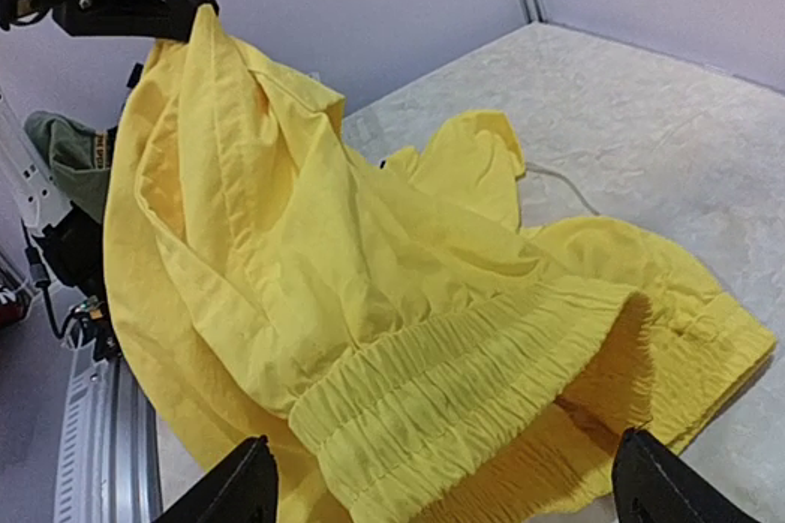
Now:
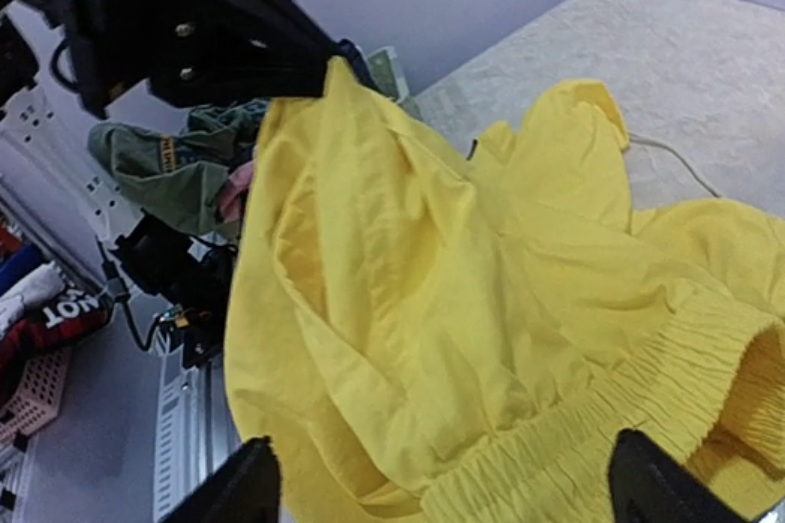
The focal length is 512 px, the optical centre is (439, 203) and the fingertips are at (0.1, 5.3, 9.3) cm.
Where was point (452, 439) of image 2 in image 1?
[313, 351]
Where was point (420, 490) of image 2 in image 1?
[286, 408]
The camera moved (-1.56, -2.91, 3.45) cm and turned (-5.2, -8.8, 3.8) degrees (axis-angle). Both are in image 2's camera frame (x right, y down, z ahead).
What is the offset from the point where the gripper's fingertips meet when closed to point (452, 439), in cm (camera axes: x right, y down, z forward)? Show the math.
Match in image 1: (313, 351)
Lens distortion: noticeable, but triangulation still works here
With the camera's turn undone = (313, 351) rotated by (5.2, 8.8, -3.8) degrees = (404, 304)
Disparity in y = 304 - 439 = -135 px
Pixels from centre = 304 - 203 = 101 px
Depth = (focal length * move down - pixels from centre * move ahead) / disparity = (512 * (-2.91) - 101 * 3.45) / (-135) = (-1489.92 - 348.45) / (-135) = -1838.37 / (-135) = 13.6 cm
Right of the camera: about 0.3 cm
Down from the camera: about 6.7 cm
Offset = (right, down, depth) - fingertips = (0.3, 6.7, 13.6) - (0.1, 5.3, 9.3) = (0.2, 1.4, 4.3) cm
Would the fingertips close on that exact spot? no
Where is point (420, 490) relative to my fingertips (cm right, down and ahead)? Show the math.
Match in image 1: (286, 408)
Lens distortion: too large to triangulate
Estimated depth: about 13.5 cm
Right of the camera: about -0.6 cm
Down from the camera: about 8.5 cm
Offset = (right, down, depth) - fingertips = (-0.6, 8.5, 13.5) - (0.1, 5.3, 9.3) = (-0.7, 3.2, 4.2) cm
Would the fingertips close on that exact spot? no
